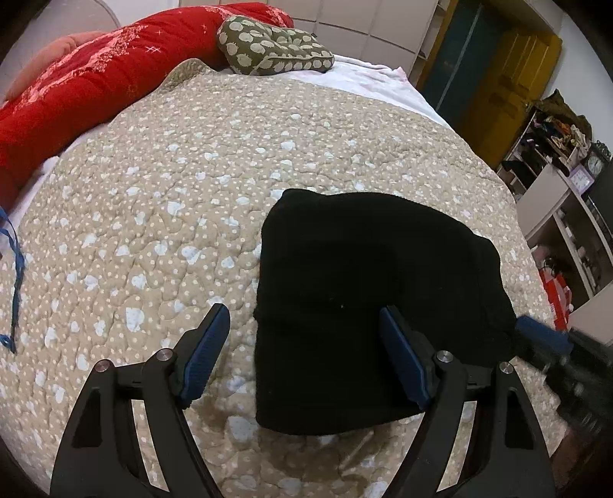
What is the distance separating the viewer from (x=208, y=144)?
0.26m

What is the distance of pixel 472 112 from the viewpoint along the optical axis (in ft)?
6.71

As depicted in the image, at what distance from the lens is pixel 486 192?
0.34 metres

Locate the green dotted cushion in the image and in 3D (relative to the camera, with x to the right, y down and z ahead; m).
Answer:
[274,50], at (-0.074, -0.521, 0.443)

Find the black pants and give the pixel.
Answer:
[368,299]

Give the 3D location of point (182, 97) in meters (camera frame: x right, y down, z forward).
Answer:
(-0.236, -0.302, 0.346)

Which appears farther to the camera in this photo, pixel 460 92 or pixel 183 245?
pixel 460 92

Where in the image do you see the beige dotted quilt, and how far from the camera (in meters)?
[161, 199], 0.187 meters

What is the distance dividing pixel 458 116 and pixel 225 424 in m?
3.65

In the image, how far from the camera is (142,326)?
5.00 inches

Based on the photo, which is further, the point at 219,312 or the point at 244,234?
the point at 244,234

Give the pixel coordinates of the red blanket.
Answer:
(77,88)

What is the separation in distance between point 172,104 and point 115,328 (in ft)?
1.32

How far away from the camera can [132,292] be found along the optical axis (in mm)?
138

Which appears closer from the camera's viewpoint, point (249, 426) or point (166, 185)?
point (249, 426)

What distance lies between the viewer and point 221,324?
4.13 inches

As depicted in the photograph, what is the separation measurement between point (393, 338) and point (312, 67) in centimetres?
81.5

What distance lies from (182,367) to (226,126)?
0.32 m

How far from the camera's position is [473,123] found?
2046 mm

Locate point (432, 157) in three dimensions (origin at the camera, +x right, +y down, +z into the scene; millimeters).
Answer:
(231, -168, 354)

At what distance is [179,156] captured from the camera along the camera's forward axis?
23.3 centimetres
